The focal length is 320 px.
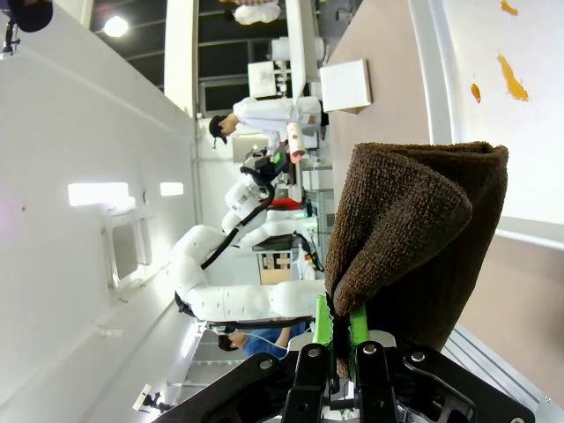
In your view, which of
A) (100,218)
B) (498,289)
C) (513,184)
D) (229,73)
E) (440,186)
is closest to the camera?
(440,186)

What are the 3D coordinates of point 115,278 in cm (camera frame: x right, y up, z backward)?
(-153.5, -53.7, -275.4)

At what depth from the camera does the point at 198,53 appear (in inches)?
207.92

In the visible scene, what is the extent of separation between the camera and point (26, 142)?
1591mm

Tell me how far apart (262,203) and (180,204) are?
4.013 metres

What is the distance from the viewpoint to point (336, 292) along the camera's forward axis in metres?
0.124

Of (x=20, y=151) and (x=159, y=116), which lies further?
(x=159, y=116)

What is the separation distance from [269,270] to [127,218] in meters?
1.596

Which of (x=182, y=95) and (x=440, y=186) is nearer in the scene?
(x=440, y=186)

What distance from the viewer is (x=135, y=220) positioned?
3329 millimetres

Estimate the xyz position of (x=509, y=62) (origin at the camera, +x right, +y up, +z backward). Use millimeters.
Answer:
(221, 151, -221)

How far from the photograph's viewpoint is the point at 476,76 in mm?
282

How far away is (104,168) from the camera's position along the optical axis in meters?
2.687

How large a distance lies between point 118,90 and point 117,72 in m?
0.200

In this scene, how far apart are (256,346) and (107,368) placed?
1344 millimetres

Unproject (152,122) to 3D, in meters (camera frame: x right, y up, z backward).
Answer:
(-1.659, 1.314, -3.914)

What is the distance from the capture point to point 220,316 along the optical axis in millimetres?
897

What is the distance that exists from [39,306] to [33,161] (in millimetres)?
951

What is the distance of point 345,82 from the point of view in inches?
25.65

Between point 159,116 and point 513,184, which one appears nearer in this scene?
point 513,184

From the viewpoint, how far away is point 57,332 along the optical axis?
1785 mm

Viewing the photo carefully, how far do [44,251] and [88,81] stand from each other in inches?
61.07

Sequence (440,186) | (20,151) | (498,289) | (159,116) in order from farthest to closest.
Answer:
(159,116) → (20,151) → (498,289) → (440,186)
